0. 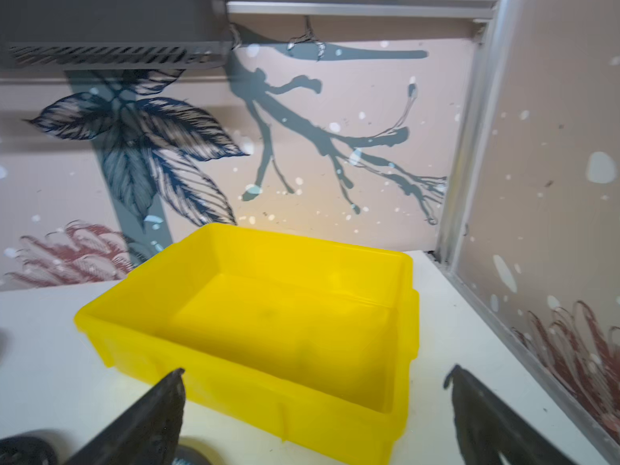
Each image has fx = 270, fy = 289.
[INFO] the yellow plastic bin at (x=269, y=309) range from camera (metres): 0.44
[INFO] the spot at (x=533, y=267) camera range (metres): 0.39
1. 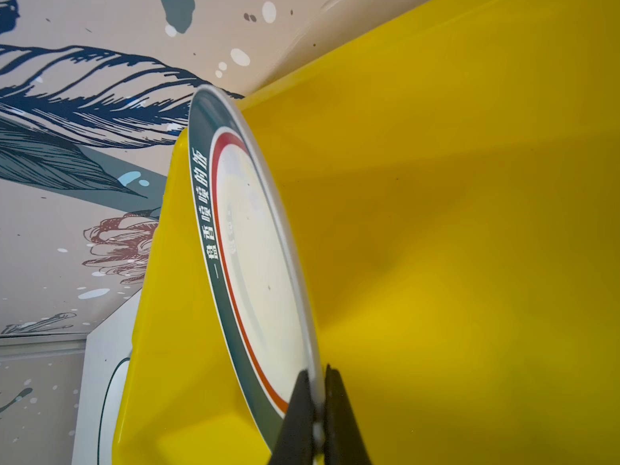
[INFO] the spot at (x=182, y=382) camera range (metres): 0.24
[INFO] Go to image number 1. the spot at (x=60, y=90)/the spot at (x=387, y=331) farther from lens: spot at (x=60, y=90)
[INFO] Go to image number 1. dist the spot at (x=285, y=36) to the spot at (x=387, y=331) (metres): 0.22
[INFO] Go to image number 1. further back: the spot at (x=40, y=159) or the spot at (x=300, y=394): spot at (x=40, y=159)
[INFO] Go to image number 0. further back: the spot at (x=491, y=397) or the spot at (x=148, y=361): spot at (x=148, y=361)
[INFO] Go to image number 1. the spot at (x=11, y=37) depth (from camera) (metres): 0.18
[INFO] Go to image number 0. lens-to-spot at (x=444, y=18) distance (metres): 0.39
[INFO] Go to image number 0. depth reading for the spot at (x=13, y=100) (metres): 0.42
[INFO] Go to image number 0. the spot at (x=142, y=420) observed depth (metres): 0.07
